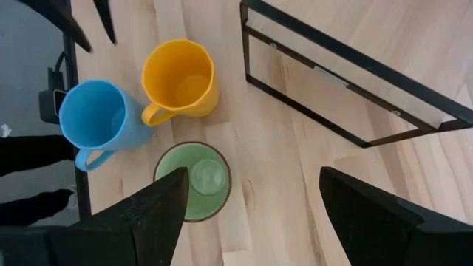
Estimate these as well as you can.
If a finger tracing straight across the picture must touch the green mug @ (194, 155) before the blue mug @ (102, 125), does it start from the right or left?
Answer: right
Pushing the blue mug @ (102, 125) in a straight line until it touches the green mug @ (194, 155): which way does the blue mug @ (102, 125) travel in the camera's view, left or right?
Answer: right
